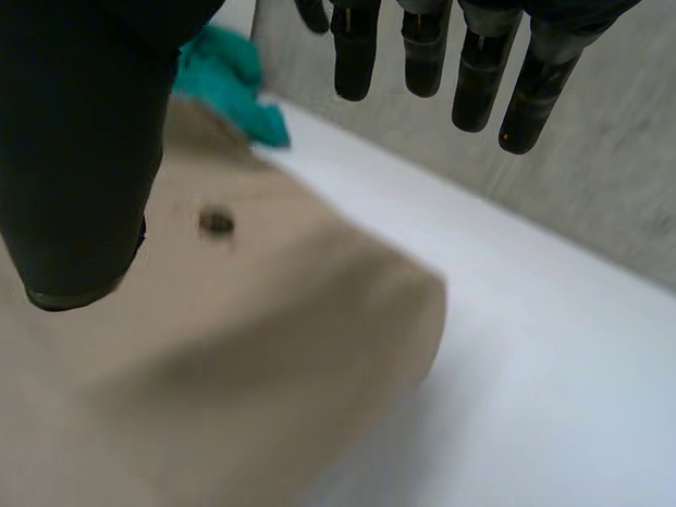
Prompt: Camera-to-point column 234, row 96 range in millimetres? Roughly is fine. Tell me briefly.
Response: Around 578mm.

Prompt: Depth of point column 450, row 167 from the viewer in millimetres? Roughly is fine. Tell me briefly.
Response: About 674mm.

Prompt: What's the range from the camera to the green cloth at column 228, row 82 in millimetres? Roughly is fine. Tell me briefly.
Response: Looks like 643mm.

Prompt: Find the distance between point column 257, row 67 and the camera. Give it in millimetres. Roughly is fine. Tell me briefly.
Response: 783mm from the camera.

